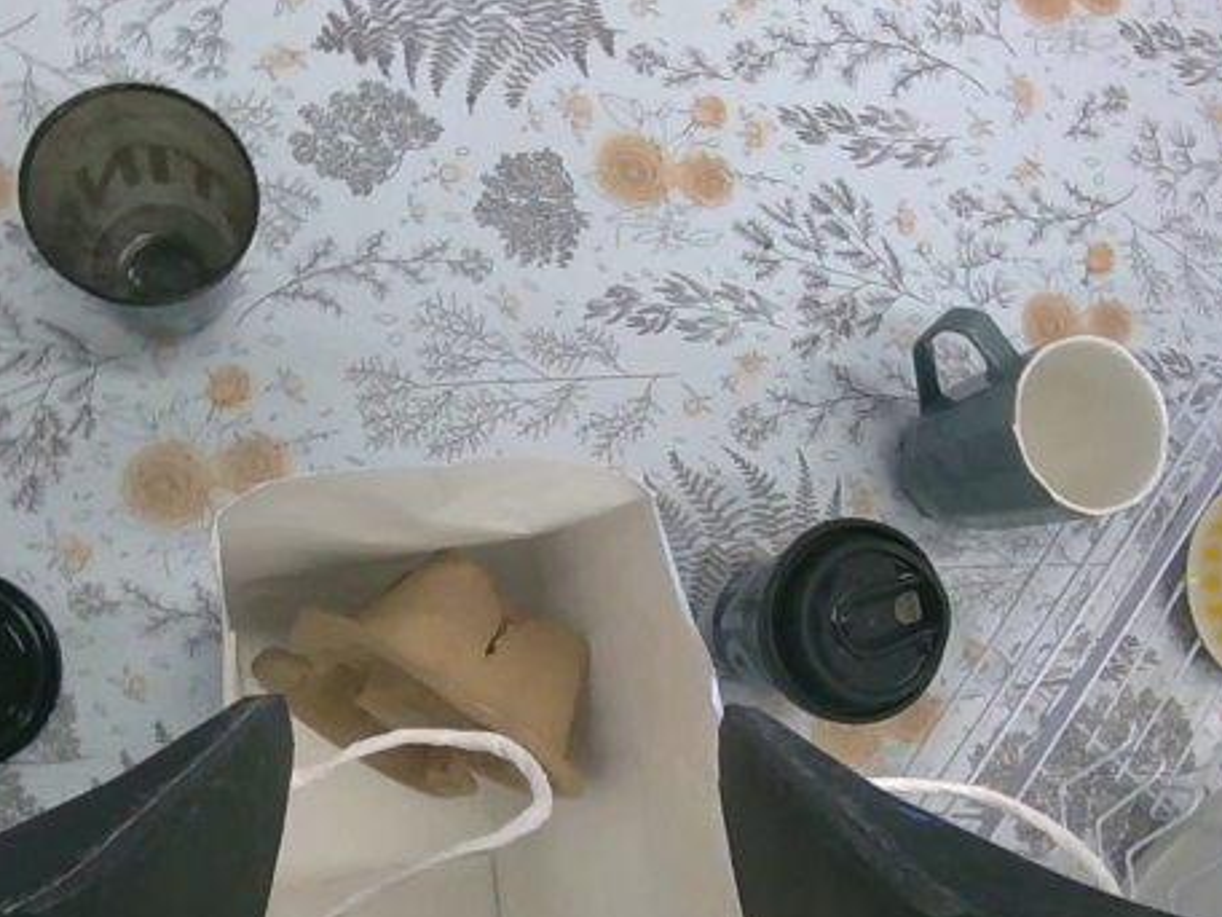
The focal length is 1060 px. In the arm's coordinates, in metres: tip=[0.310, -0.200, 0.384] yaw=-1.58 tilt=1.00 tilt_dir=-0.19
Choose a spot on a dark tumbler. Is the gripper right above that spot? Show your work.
Dark tumbler: pixel (135, 191)
Going straight down, the gripper lands at: (323, 716)
Offset right in the picture: about -0.083 m
Offset up in the picture: about 0.234 m
Picture right, in the arm's axes = (cos(yaw), sin(yaw)) = (cos(-1.58), sin(-1.58)) = (-0.009, -1.000)
Picture up, in the arm's axes = (-sin(yaw), cos(yaw)) = (1.000, -0.009)
Move = offset right * picture right + offset up * picture up = -0.083 * (-0.009, -1.000) + 0.234 * (1.000, -0.009) = (0.235, 0.081) m
Target = tip + move = (0.310, -0.200) + (0.235, 0.081) = (0.545, -0.119) m
Length of the move = sqrt(0.235^2 + 0.081^2) = 0.249 m
Lined up (within 0.02 m)? 0.249 >= 0.02, so no
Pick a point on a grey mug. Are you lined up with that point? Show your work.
Grey mug: pixel (1041, 430)
Going straight down, the gripper lands at: (323, 716)
Offset right in the picture: about 0.333 m
Offset up in the picture: about 0.134 m
Picture right, in the arm's axes = (cos(yaw), sin(yaw)) = (cos(-1.58), sin(-1.58)) = (-0.009, -1.000)
Picture up, in the arm's axes = (-sin(yaw), cos(yaw)) = (1.000, -0.009)
Move = offset right * picture right + offset up * picture up = 0.333 * (-0.009, -1.000) + 0.134 * (1.000, -0.009) = (0.131, -0.334) m
Target = tip + move = (0.310, -0.200) + (0.131, -0.334) = (0.441, -0.534) m
Length of the move = sqrt(0.131^2 + (-0.334)^2) = 0.359 m
Lined up (within 0.02 m)? 0.359 >= 0.02, so no
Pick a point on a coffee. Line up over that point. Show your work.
Coffee: pixel (850, 623)
Going straight down, the gripper lands at: (323, 716)
Offset right in the picture: about 0.220 m
Offset up in the picture: about 0.039 m
Picture right, in the arm's axes = (cos(yaw), sin(yaw)) = (cos(-1.58), sin(-1.58)) = (-0.009, -1.000)
Picture up, in the arm's axes = (-sin(yaw), cos(yaw)) = (1.000, -0.009)
Move = offset right * picture right + offset up * picture up = 0.220 * (-0.009, -1.000) + 0.039 * (1.000, -0.009) = (0.037, -0.220) m
Target = tip + move = (0.310, -0.200) + (0.037, -0.220) = (0.347, -0.420) m
Length of the move = sqrt(0.037^2 + (-0.220)^2) = 0.223 m
Lined up before the move (within 0.02 m)? 0.223 >= 0.02, so no
